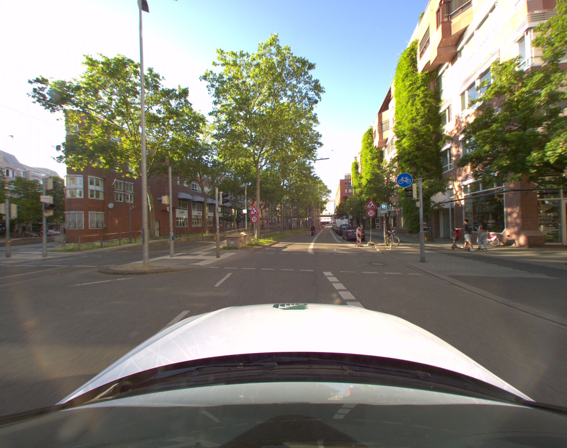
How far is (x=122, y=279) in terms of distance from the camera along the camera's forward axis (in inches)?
242

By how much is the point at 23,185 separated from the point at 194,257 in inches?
2266

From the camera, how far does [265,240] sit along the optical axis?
19.1m

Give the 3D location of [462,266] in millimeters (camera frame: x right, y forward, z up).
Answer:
(6206, 7503, -1531)

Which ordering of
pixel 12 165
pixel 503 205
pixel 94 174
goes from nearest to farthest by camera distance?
pixel 503 205, pixel 94 174, pixel 12 165

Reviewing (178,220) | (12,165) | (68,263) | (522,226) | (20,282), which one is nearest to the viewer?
(20,282)

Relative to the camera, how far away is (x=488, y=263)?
7819 mm

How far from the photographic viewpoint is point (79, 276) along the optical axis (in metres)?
6.60

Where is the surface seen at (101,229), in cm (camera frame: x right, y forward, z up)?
(-2679, 3061, -99)

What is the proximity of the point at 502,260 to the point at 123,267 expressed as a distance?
14573 millimetres

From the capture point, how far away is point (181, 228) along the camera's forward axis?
155 ft

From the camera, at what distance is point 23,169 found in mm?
53353

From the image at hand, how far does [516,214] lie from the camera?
475 inches

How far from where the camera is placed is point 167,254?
12.0 m

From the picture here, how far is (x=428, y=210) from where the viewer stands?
16.6 m

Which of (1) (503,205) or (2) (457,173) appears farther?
(2) (457,173)

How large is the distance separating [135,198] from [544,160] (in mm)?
45205

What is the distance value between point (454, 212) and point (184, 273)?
897 inches

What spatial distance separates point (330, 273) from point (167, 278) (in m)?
4.92

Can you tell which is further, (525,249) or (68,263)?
(525,249)

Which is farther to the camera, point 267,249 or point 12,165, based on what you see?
point 12,165

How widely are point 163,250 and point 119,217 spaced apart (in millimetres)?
26276

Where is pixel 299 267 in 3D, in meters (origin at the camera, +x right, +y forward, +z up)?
(0.43, 7.72, -1.60)
